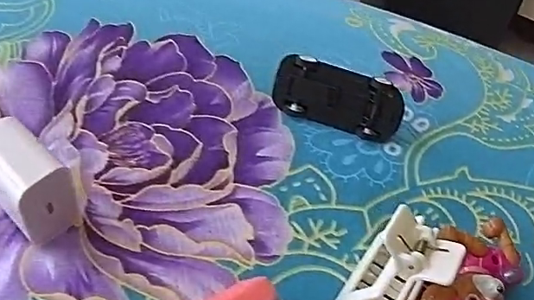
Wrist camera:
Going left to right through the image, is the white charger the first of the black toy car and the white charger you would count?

yes

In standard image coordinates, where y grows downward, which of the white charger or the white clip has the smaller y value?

the white charger

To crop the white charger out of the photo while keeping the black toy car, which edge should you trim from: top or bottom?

bottom

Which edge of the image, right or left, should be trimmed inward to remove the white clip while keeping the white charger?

right

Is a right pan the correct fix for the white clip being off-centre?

yes

